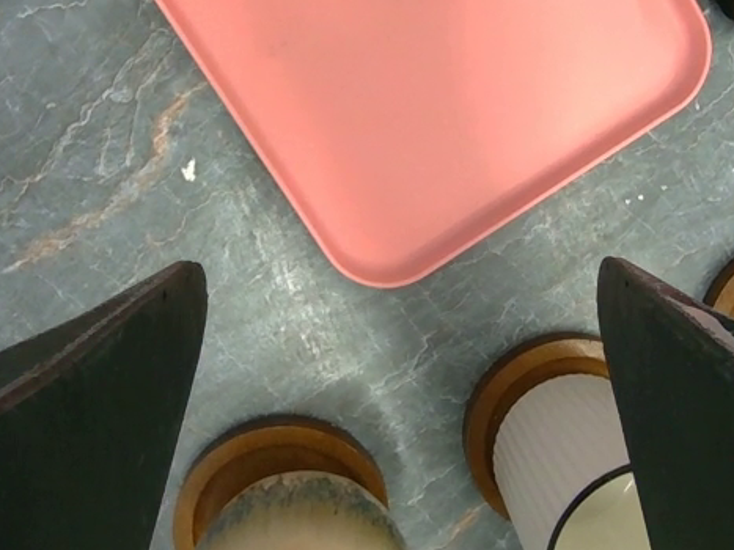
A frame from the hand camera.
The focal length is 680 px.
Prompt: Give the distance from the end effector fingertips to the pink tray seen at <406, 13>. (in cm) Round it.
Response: 21 centimetres

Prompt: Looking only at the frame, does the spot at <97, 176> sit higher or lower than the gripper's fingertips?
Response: higher

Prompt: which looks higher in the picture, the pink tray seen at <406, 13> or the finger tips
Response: the pink tray seen at <406, 13>

